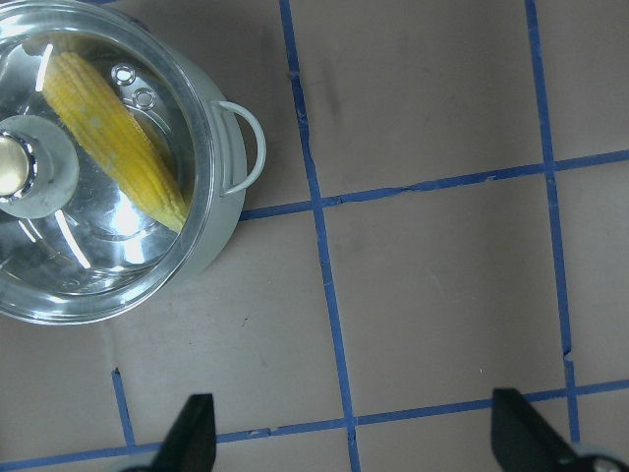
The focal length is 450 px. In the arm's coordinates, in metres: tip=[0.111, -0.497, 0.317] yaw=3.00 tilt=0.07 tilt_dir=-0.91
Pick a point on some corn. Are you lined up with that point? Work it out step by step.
Corn: at (80, 95)
Where the gripper would land: (344, 277)
Gap right in the image: about -0.216 m
Gap up in the image: about 0.166 m
Image right, in the arm's axes = (cos(yaw), sin(yaw)) = (cos(3.00), sin(3.00)) = (-0.990, 0.141)
Image up, in the arm's axes = (-sin(yaw), cos(yaw)) = (-0.141, -0.990)
Move = gap right * image right + gap up * image up = -0.216 * (-0.990, 0.141) + 0.166 * (-0.141, -0.990) = (0.190, -0.195) m
Goal = tip + move = (0.111, -0.497) + (0.190, -0.195) = (0.301, -0.692) m
Length of the move = sqrt(0.190^2 + (-0.195)^2) = 0.272 m
Lined up (within 0.02 m)? 0.272 >= 0.02, so no
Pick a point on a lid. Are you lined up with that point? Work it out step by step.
Lid: at (103, 123)
Where the gripper would land: (344, 277)
Gap right in the image: about -0.197 m
Gap up in the image: about 0.144 m
Image right, in the arm's axes = (cos(yaw), sin(yaw)) = (cos(3.00), sin(3.00)) = (-0.990, 0.141)
Image up, in the arm's axes = (-sin(yaw), cos(yaw)) = (-0.141, -0.990)
Move = gap right * image right + gap up * image up = -0.197 * (-0.990, 0.141) + 0.144 * (-0.141, -0.990) = (0.175, -0.170) m
Goal = tip + move = (0.111, -0.497) + (0.175, -0.170) = (0.286, -0.667) m
Length of the move = sqrt(0.175^2 + (-0.170)^2) = 0.244 m
Lined up (within 0.02 m)? 0.244 >= 0.02, so no
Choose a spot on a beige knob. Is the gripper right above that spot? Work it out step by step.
Beige knob: at (14, 157)
Where the gripper would land: (344, 277)
Gap right in the image: about -0.204 m
Gap up in the image: about 0.103 m
Image right, in the arm's axes = (cos(yaw), sin(yaw)) = (cos(3.00), sin(3.00)) = (-0.990, 0.141)
Image up, in the arm's axes = (-sin(yaw), cos(yaw)) = (-0.141, -0.990)
Move = gap right * image right + gap up * image up = -0.204 * (-0.990, 0.141) + 0.103 * (-0.141, -0.990) = (0.187, -0.131) m
Goal = tip + move = (0.111, -0.497) + (0.187, -0.131) = (0.298, -0.628) m
Length of the move = sqrt(0.187^2 + (-0.131)^2) = 0.228 m
Lined up (within 0.02 m)? 0.228 >= 0.02, so no
